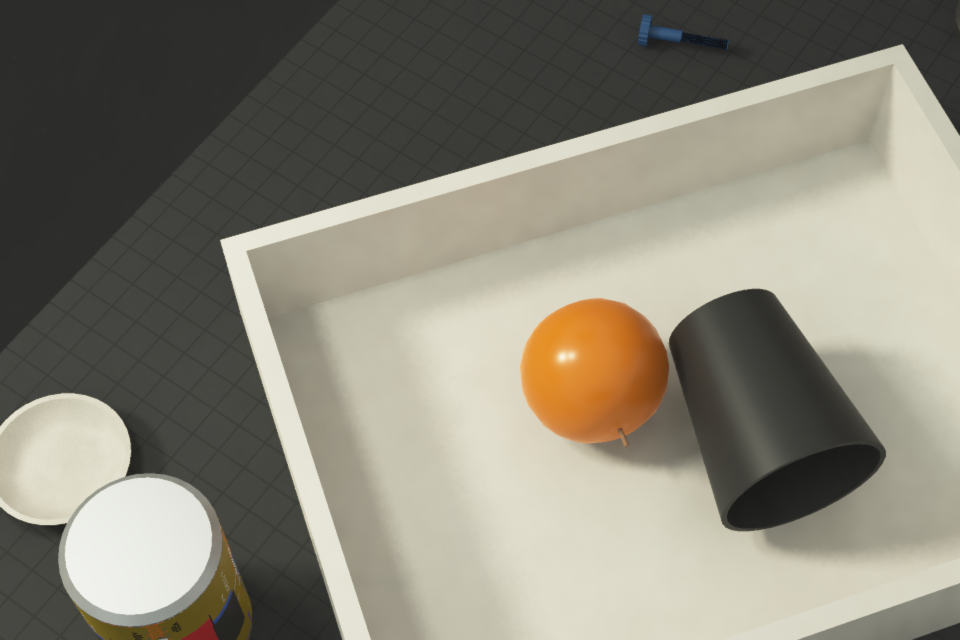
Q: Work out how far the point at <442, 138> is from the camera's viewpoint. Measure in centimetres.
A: about 95.9 cm
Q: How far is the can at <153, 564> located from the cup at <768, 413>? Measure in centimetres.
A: about 30.0 cm
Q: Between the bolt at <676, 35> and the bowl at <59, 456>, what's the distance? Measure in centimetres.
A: about 45.0 cm
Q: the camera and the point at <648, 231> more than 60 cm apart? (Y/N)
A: Y
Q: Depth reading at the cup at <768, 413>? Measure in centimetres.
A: about 76.7 cm
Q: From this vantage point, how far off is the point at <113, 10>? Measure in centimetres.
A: about 127.7 cm
